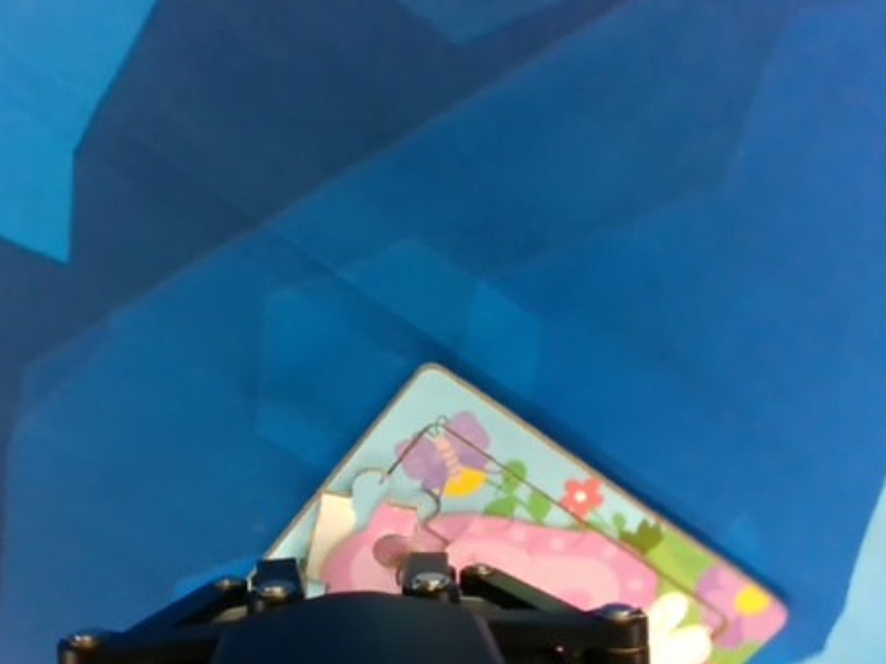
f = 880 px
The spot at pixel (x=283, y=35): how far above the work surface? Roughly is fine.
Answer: About 0 millimetres
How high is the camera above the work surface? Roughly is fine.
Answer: About 243 millimetres
